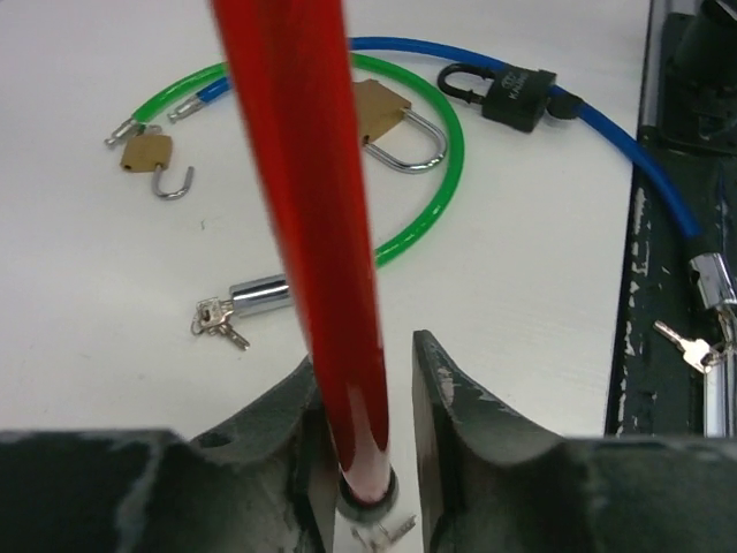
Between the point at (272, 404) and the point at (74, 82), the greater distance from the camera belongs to the point at (74, 82).
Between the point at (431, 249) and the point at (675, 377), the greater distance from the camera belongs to the point at (431, 249).
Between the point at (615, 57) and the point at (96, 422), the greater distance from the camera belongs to the point at (615, 57).
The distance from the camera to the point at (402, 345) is thirteen inches.
